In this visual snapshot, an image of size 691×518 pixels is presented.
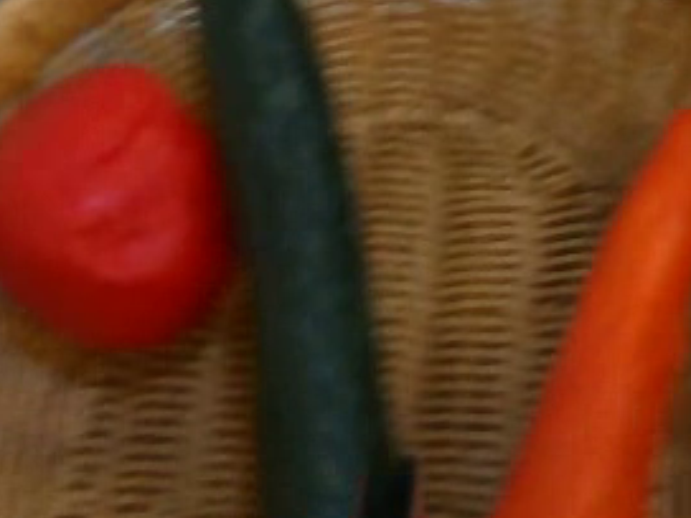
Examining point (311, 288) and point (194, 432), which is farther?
point (194, 432)

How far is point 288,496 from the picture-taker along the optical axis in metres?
0.374

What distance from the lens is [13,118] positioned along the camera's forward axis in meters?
0.443

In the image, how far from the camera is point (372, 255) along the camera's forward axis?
47.0cm

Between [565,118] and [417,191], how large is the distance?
0.171 feet

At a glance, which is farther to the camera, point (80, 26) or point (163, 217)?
point (80, 26)

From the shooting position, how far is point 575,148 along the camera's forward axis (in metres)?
0.474

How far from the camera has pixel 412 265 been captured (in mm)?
465

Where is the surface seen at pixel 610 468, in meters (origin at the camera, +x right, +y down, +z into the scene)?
(0.065, 0.051, 0.371)

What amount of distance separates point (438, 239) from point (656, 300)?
9.6cm

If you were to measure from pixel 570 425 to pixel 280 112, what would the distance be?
112mm

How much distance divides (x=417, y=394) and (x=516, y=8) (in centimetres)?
13.0

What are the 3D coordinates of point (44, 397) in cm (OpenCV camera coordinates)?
(-8.7, 4.0, 45.9)

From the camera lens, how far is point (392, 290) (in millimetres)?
461

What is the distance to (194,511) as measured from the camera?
1.432 feet

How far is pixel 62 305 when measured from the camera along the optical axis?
427mm

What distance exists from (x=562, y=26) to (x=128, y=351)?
16.6 cm

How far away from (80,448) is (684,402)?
0.173 metres

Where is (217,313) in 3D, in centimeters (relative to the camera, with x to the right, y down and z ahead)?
(-3.8, 1.6, 46.5)

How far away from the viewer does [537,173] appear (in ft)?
1.557
